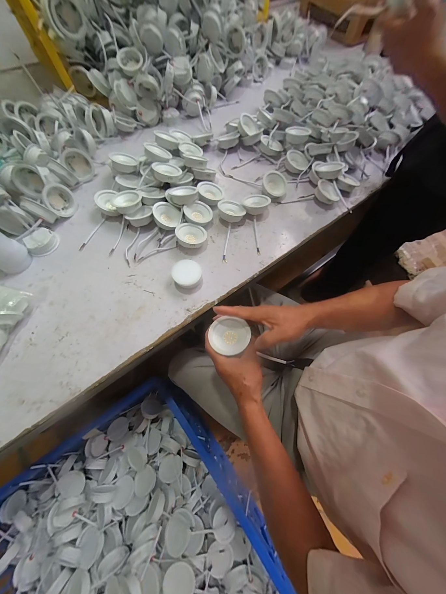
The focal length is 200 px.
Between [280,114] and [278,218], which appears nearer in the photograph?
[278,218]

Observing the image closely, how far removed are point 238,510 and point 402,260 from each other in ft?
3.270

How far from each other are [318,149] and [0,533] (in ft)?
4.577

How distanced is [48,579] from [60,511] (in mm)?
145

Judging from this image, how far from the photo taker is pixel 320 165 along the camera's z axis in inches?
22.35

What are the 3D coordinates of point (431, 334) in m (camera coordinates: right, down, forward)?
(0.244, 0.044, 0.237)

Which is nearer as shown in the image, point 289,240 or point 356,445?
point 356,445

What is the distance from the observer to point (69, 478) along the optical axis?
0.602 m

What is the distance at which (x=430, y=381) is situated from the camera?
0.195 metres

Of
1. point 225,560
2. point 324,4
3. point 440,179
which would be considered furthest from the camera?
point 324,4

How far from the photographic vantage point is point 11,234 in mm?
475

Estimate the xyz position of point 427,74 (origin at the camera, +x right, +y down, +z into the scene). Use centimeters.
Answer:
(38.3, -41.8, 37.9)

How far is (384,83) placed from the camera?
681mm

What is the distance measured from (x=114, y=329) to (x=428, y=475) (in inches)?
18.23

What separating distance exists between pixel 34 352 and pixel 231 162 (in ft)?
2.209

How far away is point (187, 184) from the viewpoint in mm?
529

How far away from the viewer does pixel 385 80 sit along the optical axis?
68.4cm

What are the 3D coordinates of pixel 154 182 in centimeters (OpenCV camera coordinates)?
(-17.7, -29.6, 52.4)

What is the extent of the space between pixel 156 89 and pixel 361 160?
0.652 meters

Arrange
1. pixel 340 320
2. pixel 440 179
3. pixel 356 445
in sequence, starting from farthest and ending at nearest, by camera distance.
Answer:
1. pixel 440 179
2. pixel 340 320
3. pixel 356 445

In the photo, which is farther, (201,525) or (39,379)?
(201,525)

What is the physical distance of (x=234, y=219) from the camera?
0.495 m

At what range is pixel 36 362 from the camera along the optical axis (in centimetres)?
37.7
